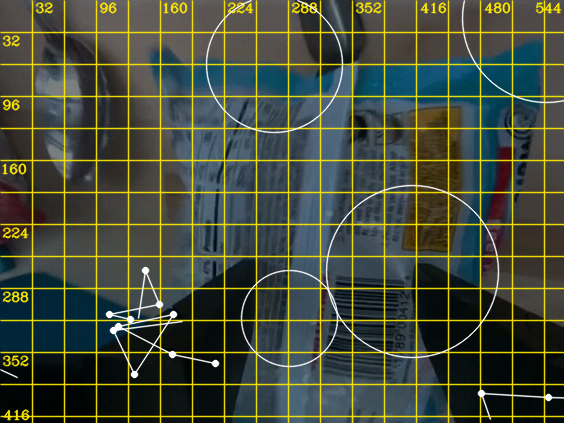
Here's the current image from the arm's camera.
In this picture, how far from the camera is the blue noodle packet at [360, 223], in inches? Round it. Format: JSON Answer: {"result_in": 4}
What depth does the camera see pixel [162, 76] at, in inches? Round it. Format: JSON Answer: {"result_in": 5}
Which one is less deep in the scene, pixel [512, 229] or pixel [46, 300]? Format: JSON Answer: {"result": "pixel [512, 229]"}
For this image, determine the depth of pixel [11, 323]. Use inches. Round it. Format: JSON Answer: {"result_in": 7}
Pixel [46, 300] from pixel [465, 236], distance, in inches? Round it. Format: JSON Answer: {"result_in": 7}
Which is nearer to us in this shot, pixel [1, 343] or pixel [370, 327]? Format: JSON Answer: {"result": "pixel [370, 327]"}
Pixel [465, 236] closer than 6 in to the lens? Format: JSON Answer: {"result": true}
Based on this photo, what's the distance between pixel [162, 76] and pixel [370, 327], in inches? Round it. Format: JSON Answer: {"result_in": 4}
